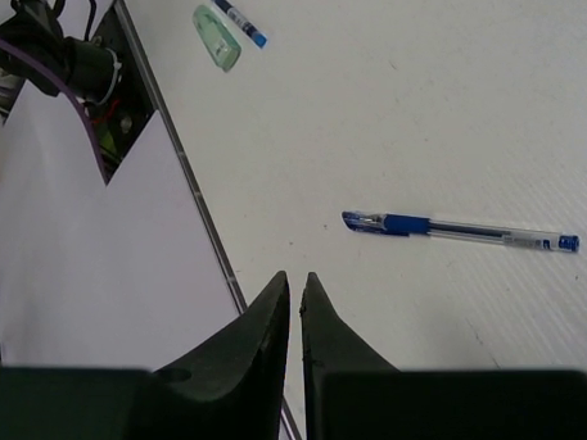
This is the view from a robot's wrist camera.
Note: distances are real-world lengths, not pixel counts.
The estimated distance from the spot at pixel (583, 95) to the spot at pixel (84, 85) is 49.7 centimetres.
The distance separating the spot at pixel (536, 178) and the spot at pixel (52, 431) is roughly 27.9 centimetres.
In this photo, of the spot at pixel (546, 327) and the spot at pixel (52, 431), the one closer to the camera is the spot at pixel (52, 431).
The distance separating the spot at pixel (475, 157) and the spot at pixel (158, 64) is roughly 38.9 centimetres.
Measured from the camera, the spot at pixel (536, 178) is 26.6 centimetres away.
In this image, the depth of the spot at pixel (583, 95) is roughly 25.4 centimetres.
